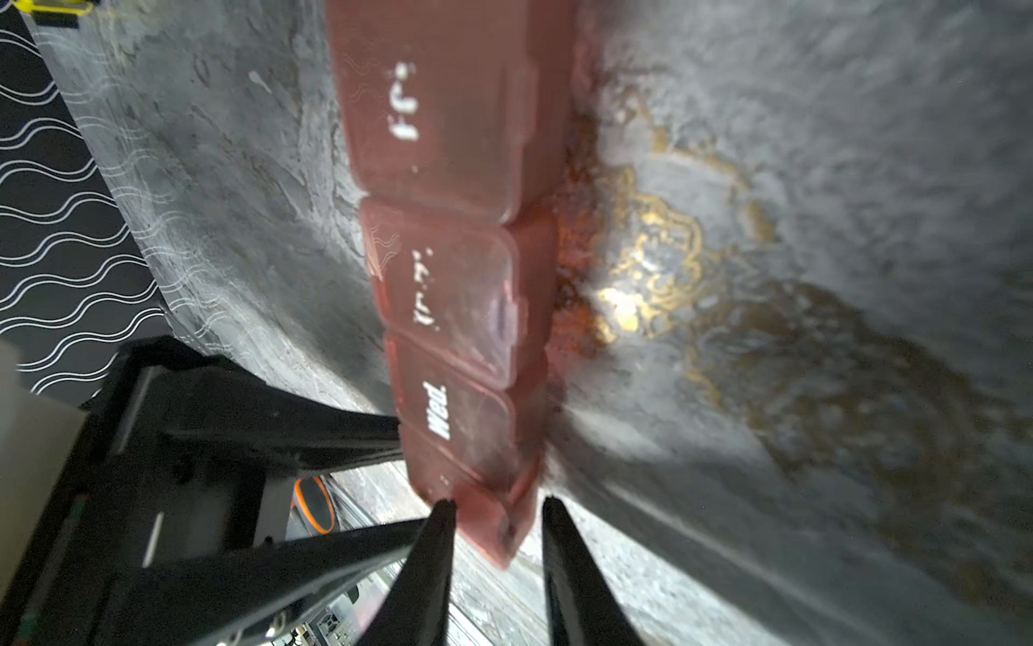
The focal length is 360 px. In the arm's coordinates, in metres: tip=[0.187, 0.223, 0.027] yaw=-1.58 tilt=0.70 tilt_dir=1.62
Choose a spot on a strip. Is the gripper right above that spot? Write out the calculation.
Strip: pixel (491, 520)
Where the gripper would land: (495, 520)
Offset right in the image: about 0.003 m
Offset up in the image: about 0.008 m
Image right, in the arm's axes = (cos(yaw), sin(yaw)) = (cos(-1.58), sin(-1.58)) = (-0.009, -1.000)
Image up, in the arm's axes = (-sin(yaw), cos(yaw)) = (1.000, -0.009)
Move = offset right * image right + offset up * image up = 0.003 * (-0.009, -1.000) + 0.008 * (1.000, -0.009) = (0.008, -0.003) m
New position = tip + move = (0.187, 0.223) + (0.008, -0.003) = (0.195, 0.220) m
Distance to move = sqrt(0.008^2 + (-0.003)^2) = 0.009 m
Lined up (within 0.02 m)? 0.009 < 0.02, so yes
